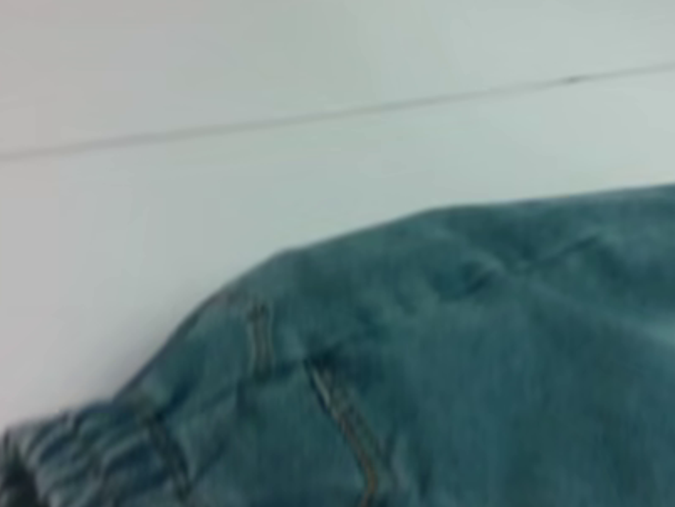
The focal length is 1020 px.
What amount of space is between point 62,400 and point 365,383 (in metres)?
0.099

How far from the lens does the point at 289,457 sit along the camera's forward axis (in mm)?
316

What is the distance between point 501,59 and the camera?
60.7 centimetres

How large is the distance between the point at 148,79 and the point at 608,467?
0.960 ft

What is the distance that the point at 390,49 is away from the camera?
0.588 meters

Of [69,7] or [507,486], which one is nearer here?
[507,486]

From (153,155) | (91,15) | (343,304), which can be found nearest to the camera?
(343,304)

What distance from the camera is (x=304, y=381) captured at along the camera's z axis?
0.343 metres

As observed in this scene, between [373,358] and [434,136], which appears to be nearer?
[373,358]

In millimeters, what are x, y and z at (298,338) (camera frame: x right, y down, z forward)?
(-14, 29, 353)

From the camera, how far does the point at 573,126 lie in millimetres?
559

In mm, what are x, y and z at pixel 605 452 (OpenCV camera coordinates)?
(89, 67, 338)

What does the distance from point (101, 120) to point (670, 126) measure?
12.52 inches

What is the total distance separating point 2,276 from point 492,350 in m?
0.179

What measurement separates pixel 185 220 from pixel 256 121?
0.092 metres

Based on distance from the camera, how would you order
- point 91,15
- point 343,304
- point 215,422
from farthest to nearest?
point 91,15
point 343,304
point 215,422

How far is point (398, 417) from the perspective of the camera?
1.119 feet

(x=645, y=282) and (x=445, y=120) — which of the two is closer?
(x=645, y=282)

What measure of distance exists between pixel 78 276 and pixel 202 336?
7.6 centimetres

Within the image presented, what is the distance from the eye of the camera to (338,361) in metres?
0.355

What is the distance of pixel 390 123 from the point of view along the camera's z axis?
51.9 cm

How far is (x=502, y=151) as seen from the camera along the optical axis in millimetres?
520

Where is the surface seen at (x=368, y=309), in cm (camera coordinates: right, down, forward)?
(1.1, 2.1, 37.7)
